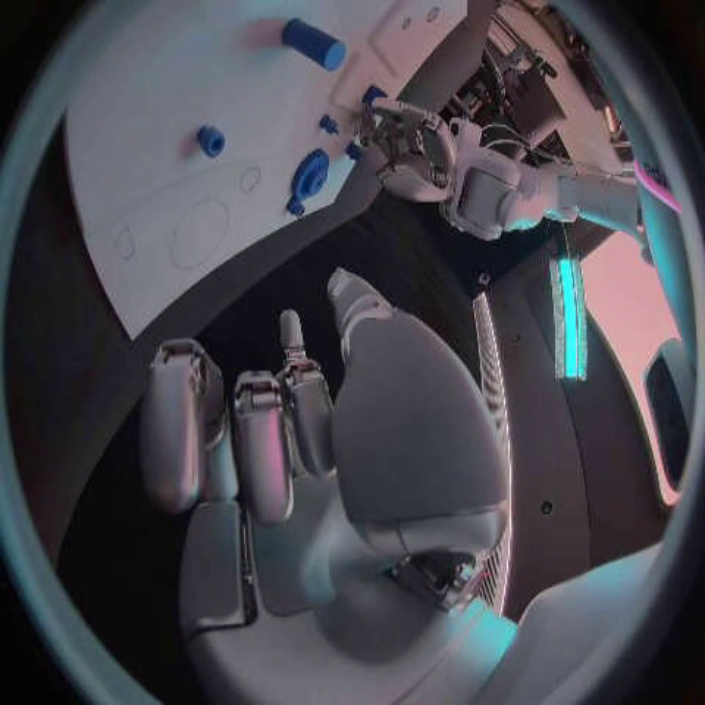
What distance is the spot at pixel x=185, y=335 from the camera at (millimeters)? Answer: 218
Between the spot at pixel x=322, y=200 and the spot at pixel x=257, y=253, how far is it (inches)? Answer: 5.7
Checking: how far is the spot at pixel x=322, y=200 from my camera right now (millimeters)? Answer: 323
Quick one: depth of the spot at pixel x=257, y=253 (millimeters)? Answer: 276
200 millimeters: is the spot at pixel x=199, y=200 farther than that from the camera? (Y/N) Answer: N
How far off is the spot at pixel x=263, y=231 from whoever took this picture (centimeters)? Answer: 23.4
